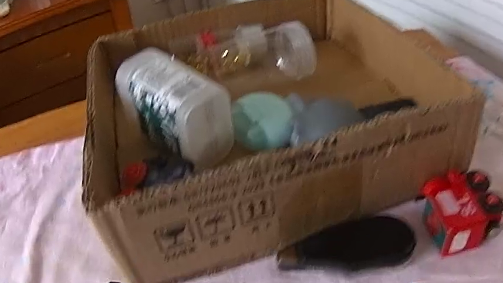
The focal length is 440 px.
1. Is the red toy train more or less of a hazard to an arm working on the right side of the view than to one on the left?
more
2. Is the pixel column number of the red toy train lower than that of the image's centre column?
no
